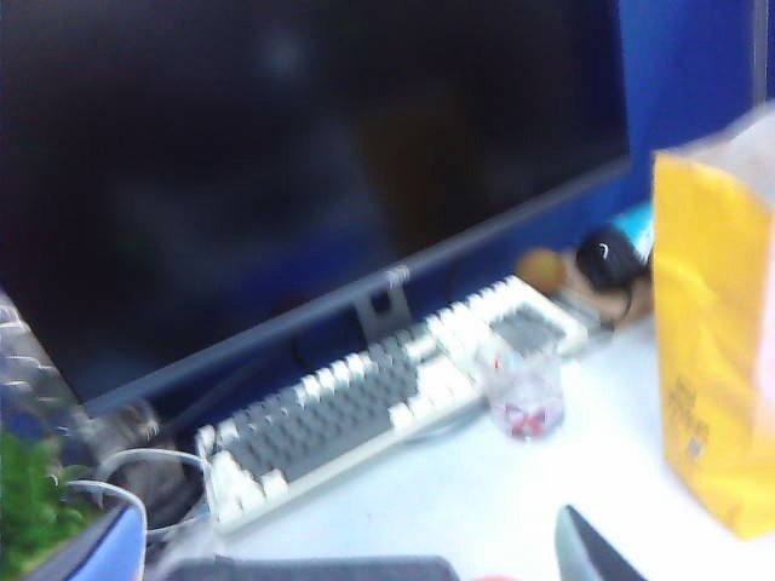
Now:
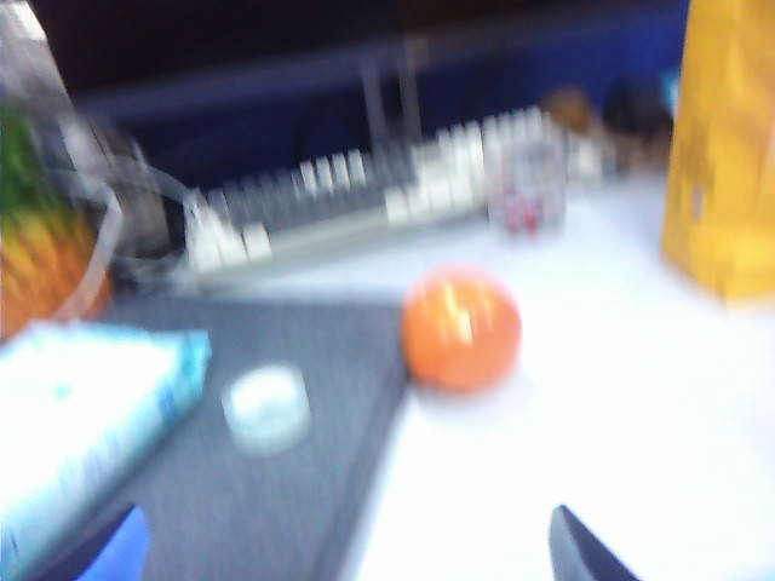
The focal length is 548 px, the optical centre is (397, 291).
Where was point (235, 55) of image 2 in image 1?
[233, 330]
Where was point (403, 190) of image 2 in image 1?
[407, 403]
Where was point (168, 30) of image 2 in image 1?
[169, 328]
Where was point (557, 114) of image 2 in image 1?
[535, 278]
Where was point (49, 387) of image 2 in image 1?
out of view
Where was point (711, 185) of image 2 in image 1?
[706, 443]
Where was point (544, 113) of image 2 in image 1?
[524, 284]
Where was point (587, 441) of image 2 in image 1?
out of view
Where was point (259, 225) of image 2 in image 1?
[274, 469]
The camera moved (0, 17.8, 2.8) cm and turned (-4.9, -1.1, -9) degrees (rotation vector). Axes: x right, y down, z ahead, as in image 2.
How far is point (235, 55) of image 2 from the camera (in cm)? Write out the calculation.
Match in image 1: (233, 330)
Lens distortion: small
Corrected for the turn = (233, 330) rotated by (4.9, 1.1, 9) degrees = (244, 258)
Disparity in y = 258 - 55 = 203 px
Pixels from centre = 258 - 291 = -33 px
Depth = (focal length * move down - pixels from centre * move ahead) / disparity = (548 * 17.8 - (-33) * 2.8) / 203 = (9754.4 - (-92.4)) / 203 = 9846.8 / 203 = 48.5 cm
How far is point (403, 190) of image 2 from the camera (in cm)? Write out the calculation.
Match in image 1: (407, 403)
Lens distortion: small
Corrected for the turn = (407, 403) rotated by (4.9, 1.1, 9) degrees = (404, 356)
Disparity in y = 356 - 190 = 166 px
Pixels from centre = 356 - 291 = 65 px
Depth = (focal length * move down - pixels from centre * move ahead) / disparity = (548 * 17.8 - 65 * 2.8) / 166 = (9754.4 - 182) / 166 = 9572.4 / 166 = 57.7 cm
